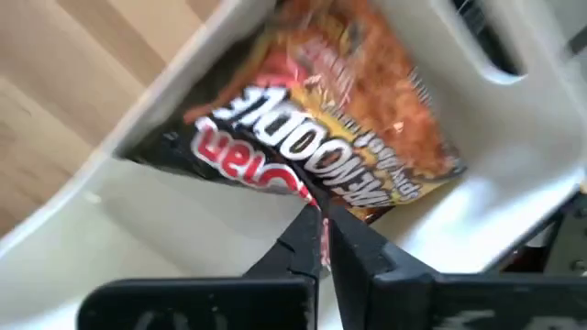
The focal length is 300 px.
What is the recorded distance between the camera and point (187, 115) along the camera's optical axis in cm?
11.3

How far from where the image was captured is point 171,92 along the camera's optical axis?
0.515 ft

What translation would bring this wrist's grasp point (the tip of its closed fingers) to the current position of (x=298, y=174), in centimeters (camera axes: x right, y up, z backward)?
(-1.1, 1.5, -1.8)

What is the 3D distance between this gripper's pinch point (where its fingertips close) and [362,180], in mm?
37

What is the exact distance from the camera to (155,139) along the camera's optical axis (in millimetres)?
115

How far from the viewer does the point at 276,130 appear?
0.385 feet

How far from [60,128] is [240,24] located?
0.359ft

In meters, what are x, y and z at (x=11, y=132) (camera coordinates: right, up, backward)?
(-0.148, 0.017, -0.151)

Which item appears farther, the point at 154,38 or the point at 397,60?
the point at 154,38

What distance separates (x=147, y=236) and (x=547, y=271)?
276mm

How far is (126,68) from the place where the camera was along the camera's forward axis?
151 millimetres

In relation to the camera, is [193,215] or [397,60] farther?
[193,215]

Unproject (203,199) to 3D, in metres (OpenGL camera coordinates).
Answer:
(-0.058, -0.020, -0.179)

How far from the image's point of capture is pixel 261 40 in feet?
0.378

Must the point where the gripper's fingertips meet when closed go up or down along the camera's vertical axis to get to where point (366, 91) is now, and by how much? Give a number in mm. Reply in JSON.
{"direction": "up", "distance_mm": 50}

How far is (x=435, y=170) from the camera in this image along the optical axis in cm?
14.7

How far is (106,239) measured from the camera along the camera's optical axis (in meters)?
0.177

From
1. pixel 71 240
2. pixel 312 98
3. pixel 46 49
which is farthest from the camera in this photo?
pixel 71 240

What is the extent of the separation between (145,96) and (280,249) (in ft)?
0.420

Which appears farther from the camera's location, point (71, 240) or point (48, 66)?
point (71, 240)

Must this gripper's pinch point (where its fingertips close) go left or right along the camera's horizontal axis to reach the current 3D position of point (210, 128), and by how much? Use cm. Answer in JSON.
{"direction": "left", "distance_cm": 4.4}

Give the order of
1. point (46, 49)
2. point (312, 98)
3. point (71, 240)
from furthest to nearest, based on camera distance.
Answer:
point (71, 240) > point (46, 49) > point (312, 98)

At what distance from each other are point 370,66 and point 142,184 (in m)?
0.139

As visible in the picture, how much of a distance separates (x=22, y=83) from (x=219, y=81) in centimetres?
10.9

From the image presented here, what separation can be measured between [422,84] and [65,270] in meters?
0.226

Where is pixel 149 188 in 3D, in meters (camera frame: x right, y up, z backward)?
(-0.087, -0.013, -0.172)

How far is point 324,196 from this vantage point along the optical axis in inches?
5.33
